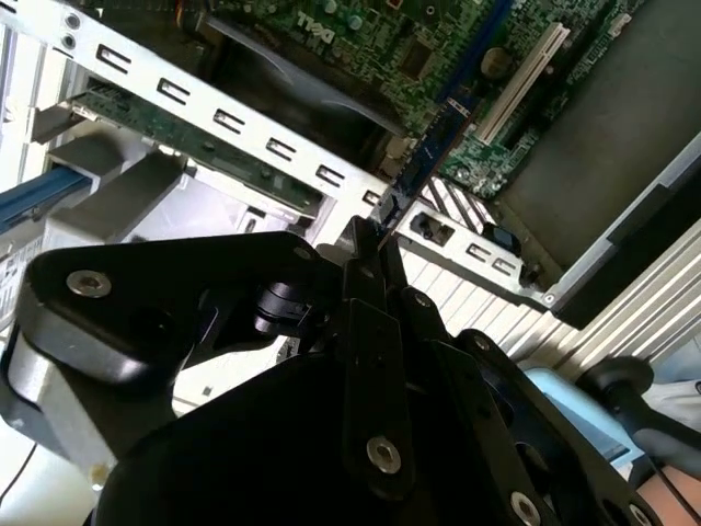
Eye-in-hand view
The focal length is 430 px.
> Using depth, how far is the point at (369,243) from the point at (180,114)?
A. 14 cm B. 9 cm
B.
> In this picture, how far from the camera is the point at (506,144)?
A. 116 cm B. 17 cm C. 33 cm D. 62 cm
C.
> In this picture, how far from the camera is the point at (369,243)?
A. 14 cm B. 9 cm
A.
